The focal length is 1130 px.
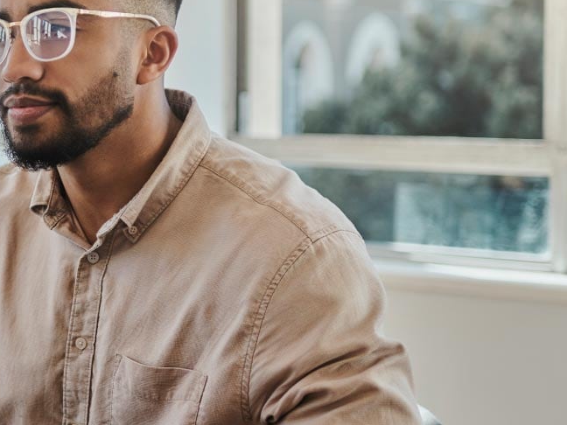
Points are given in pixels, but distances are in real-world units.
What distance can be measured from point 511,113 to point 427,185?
0.23 metres

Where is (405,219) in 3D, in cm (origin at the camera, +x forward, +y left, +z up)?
(247, -26, -2)

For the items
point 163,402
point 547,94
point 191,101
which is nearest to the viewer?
point 163,402

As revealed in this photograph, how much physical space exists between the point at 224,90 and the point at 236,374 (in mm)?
1484

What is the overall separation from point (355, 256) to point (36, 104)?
40cm

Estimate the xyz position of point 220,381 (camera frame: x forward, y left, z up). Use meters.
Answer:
(1.18, 0.07, -0.18)

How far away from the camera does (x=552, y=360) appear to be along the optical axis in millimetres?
2100

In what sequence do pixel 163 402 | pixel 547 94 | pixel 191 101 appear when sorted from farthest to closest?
pixel 547 94 > pixel 191 101 > pixel 163 402

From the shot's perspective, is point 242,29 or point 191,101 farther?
point 242,29

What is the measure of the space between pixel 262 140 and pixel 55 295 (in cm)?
129

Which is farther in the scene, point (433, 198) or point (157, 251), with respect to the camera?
point (433, 198)

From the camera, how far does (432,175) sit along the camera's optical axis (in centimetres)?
244

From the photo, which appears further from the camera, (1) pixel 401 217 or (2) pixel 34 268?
(1) pixel 401 217

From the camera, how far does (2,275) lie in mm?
1385

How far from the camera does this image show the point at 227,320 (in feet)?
3.92

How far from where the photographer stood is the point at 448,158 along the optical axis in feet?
7.76

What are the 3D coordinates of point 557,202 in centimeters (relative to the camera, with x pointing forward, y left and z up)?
(228, -53, 2)

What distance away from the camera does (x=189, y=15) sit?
8.52ft

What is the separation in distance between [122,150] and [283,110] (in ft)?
4.15

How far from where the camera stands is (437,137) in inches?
95.1

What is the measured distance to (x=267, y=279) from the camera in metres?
1.18

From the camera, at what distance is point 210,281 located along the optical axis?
1.22 metres

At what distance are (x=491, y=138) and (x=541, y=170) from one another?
135 millimetres
